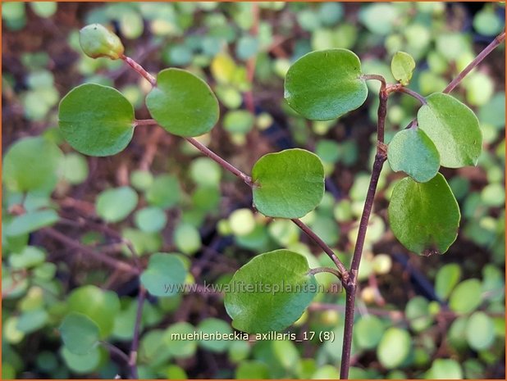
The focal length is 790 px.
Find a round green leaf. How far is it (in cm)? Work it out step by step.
Position in the image: (270, 292)
Edge pixels: (232, 319), (308, 265)
Size in the image = √((308 − 232)² + (319 − 265)²) = 93 px
Physical size ≈ 1.0 cm
Depth = focal length × physical size ÷ size in the image = 790 × 1.0 ÷ 93 = 8.5 cm
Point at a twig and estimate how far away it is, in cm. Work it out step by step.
Position in the image: (362, 235)
Edge pixels: (340, 378), (384, 88)
Size in the image = √((384 − 340)² + (378 − 88)²) = 293 px
Physical size ≈ 3.1 cm
Depth = focal length × physical size ÷ size in the image = 790 × 3.1 ÷ 293 = 8.4 cm
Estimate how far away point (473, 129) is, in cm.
8.0
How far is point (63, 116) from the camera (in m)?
0.083
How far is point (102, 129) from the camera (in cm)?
8.4
